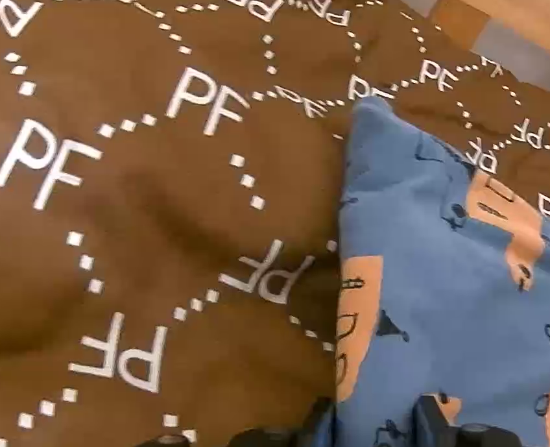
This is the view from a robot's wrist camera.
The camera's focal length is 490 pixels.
<question>From where the camera stands, is the surface at x=477, y=222 or the surface at x=408, y=48 closer?</question>
<answer>surface at x=477, y=222</answer>
<question>From where the camera stands, is the surface at x=327, y=307 or the surface at x=135, y=244 closer?</question>
<answer>surface at x=135, y=244</answer>
<question>Tell me the distance from the viewpoint to the surface at x=471, y=285. In centimetres, please. Digits only.</question>
<answer>17.3</answer>
<question>What is the distance between the camera and the surface at x=298, y=385 (centimetres)? Digits only.</question>
<answer>17.6</answer>
